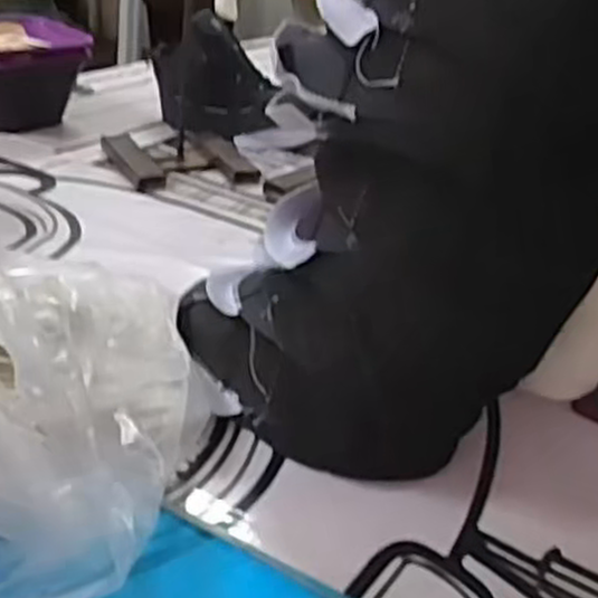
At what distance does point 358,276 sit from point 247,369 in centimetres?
14.0

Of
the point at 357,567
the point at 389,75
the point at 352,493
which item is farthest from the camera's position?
the point at 352,493

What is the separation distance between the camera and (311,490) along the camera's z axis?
642 millimetres

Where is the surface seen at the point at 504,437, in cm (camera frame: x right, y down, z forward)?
(16.7, 11.2, 71.4)

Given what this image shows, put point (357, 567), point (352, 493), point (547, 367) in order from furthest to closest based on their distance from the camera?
point (547, 367)
point (352, 493)
point (357, 567)

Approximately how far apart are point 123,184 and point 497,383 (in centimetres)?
62.3

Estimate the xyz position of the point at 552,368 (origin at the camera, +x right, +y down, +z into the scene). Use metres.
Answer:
(0.217, 0.058, 0.746)

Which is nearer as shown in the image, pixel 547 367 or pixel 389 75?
pixel 389 75

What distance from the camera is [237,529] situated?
0.593 meters

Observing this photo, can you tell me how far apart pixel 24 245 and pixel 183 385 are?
35.2 cm

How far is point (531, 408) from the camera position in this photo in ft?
2.451

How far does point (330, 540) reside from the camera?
23.63 inches

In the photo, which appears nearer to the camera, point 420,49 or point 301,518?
point 420,49

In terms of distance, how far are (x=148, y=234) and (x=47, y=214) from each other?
0.117 meters

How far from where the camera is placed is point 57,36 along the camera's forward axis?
1274 millimetres

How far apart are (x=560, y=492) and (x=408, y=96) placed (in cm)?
31.9

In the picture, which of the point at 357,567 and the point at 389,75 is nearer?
the point at 389,75

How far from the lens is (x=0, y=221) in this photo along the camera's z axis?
965mm

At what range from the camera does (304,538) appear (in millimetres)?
600

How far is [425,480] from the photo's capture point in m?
0.663

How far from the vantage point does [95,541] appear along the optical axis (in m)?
0.503

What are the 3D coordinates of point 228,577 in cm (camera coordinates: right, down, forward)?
(-4.3, 17.3, 56.2)

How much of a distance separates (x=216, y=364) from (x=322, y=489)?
0.134 metres
